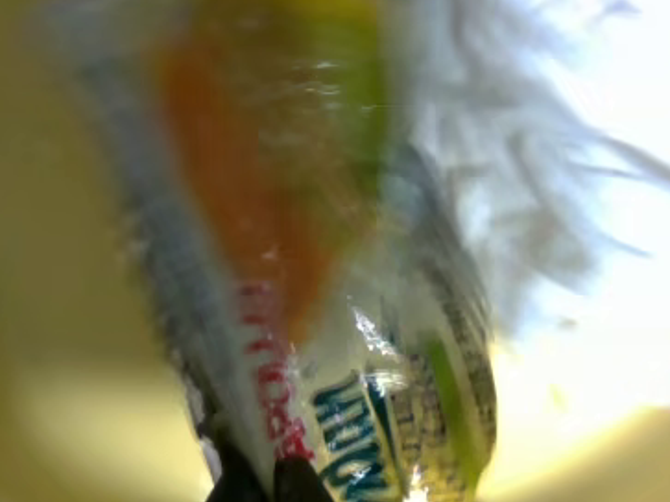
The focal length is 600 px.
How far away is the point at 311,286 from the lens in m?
0.10

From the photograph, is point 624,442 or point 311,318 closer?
point 311,318

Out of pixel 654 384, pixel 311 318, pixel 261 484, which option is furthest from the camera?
pixel 654 384

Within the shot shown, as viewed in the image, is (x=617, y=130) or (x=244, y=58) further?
(x=617, y=130)

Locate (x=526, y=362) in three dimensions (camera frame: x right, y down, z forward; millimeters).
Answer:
(38, 22, 124)

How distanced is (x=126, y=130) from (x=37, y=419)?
57 mm

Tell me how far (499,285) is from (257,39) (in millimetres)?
64

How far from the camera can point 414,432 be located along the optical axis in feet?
0.36

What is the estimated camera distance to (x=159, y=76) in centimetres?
9.2

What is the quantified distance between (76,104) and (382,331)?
0.06 m

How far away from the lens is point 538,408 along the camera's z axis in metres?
0.13

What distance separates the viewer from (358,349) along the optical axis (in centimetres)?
10.3

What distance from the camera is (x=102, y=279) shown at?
0.10 meters

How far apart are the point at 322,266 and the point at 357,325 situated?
0.01 meters

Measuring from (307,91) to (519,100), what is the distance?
0.04m

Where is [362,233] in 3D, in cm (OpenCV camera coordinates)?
(0.4, -0.3, 10.1)

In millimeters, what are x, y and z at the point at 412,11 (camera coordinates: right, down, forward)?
(12, -38, 99)

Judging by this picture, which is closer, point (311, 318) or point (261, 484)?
point (261, 484)

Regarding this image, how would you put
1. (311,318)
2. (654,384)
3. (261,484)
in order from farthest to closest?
1. (654,384)
2. (311,318)
3. (261,484)

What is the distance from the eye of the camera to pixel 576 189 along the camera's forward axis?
11.9 cm

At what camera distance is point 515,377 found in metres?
0.12

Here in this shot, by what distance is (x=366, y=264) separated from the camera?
102mm

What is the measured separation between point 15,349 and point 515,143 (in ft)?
0.32
